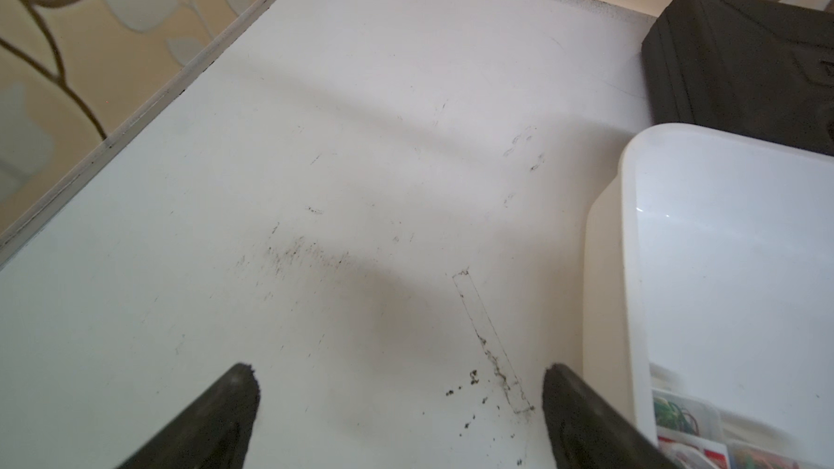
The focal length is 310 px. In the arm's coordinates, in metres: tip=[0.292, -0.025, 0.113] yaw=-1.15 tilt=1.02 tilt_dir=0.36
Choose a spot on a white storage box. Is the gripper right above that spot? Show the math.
White storage box: at (719, 258)
Spot straight below the gripper: (384, 393)
Offset right in the picture ≈ 0.240 m
Offset up in the picture ≈ 0.080 m
Picture right, in the arm's axes = (cos(yaw), sin(yaw)) = (cos(-1.15), sin(-1.15)) = (0.408, -0.913)
Picture up, in the arm's axes = (-sin(yaw), cos(yaw)) = (0.913, 0.408)
Move = offset right × picture right + offset up × picture up = 0.240 × (0.408, -0.913) + 0.080 × (0.913, 0.408) = (0.171, -0.186) m
Target = tip + move = (0.292, -0.025) + (0.171, -0.186) = (0.463, -0.211) m
Length of the move = √(0.171² + (-0.186)²) = 0.253 m
Lined up (within 0.02 m)? 0.253 ≥ 0.02, so no
